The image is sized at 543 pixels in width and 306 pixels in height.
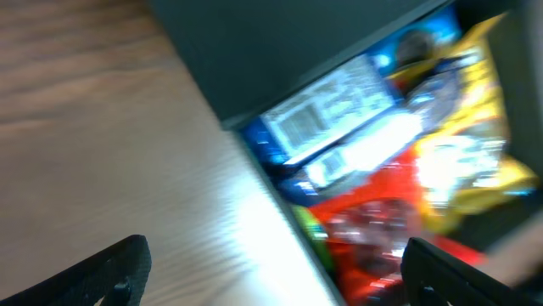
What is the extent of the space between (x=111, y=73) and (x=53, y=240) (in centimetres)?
13.5

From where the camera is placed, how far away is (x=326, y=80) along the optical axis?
0.159m

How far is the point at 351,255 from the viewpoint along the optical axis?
22.1 cm

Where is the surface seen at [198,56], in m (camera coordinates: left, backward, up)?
(0.038, -0.140, 0.049)

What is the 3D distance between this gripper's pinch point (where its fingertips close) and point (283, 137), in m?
0.083

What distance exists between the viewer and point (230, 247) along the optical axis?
9.59 inches

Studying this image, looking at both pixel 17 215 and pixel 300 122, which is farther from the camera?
pixel 17 215

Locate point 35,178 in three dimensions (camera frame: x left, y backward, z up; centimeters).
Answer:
(17.2, -19.6, -1.8)

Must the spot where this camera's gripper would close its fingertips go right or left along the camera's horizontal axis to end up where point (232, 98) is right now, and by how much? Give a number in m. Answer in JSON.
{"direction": "left", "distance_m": 0.020}

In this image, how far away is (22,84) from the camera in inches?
7.17

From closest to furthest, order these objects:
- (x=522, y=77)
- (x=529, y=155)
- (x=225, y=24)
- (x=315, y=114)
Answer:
(x=225, y=24) → (x=315, y=114) → (x=522, y=77) → (x=529, y=155)

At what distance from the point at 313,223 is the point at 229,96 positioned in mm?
136

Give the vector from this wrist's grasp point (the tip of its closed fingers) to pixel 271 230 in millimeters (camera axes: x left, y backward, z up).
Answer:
(1, -154, -36)

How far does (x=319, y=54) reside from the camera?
142mm

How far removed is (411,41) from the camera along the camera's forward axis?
184 millimetres

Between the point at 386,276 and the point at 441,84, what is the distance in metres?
0.144

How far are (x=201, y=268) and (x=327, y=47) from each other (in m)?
0.206

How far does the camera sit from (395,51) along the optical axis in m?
0.183

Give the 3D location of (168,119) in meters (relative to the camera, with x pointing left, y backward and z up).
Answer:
(0.079, -0.208, 0.026)

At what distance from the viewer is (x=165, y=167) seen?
0.215 meters

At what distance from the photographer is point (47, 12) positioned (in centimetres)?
17.6

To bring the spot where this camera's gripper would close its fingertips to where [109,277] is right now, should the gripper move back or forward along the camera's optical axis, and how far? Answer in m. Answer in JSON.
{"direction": "back", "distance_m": 0.021}

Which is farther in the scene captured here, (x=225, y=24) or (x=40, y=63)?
(x=40, y=63)

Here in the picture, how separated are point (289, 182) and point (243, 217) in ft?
0.239

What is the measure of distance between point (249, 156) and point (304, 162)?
51 millimetres

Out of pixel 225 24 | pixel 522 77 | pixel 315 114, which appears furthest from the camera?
pixel 522 77

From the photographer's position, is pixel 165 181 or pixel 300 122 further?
pixel 165 181
